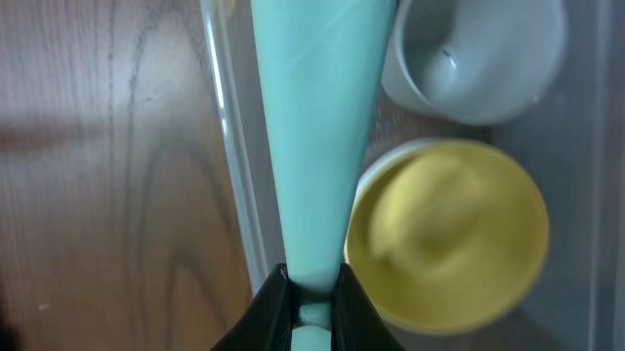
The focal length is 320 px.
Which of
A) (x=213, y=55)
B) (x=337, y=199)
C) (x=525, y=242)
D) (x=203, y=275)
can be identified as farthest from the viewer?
(x=203, y=275)

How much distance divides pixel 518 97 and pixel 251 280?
0.734ft

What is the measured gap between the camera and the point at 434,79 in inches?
8.93

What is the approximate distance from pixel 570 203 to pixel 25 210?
43.4 centimetres

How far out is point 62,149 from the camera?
0.785 ft

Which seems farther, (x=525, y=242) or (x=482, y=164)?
(x=482, y=164)

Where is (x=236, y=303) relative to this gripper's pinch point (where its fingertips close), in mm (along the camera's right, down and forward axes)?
(-61, 74, 171)

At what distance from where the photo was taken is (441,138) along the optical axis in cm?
24.1

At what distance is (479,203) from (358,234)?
8.4cm

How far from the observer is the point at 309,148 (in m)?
0.065

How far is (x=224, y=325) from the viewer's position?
26.9 centimetres

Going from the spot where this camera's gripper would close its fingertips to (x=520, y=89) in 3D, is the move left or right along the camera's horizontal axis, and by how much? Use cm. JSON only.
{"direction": "right", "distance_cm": 10.7}

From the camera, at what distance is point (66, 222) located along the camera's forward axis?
0.819 feet

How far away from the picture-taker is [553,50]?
0.494ft

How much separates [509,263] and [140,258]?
10.56 inches

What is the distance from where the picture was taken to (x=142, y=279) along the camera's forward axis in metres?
0.260

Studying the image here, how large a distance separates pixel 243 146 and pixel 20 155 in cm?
17.0

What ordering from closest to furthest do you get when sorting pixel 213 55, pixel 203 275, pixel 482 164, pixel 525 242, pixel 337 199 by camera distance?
pixel 337 199, pixel 525 242, pixel 482 164, pixel 213 55, pixel 203 275

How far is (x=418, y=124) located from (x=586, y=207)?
0.156m

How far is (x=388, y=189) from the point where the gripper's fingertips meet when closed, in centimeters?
14.0

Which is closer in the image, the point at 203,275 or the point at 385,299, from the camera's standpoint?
the point at 385,299

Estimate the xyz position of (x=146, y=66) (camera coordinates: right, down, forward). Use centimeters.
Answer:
(-11.8, -7.8, 22.9)

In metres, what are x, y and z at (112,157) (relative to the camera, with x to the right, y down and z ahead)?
(-0.151, -0.013, 0.241)

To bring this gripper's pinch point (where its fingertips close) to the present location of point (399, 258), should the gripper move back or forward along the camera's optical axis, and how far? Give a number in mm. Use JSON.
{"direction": "forward", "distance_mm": 131}

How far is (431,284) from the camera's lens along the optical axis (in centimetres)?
21.7

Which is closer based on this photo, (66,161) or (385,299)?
(385,299)

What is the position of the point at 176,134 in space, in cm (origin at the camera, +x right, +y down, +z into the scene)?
(-10.0, -3.0, 23.8)
